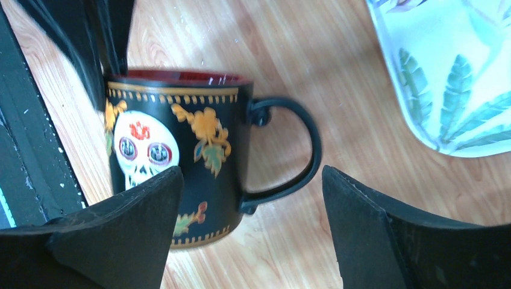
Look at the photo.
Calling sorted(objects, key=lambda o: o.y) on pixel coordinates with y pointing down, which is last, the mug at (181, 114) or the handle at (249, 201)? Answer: the handle
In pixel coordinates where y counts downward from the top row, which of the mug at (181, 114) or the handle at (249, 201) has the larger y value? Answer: the handle
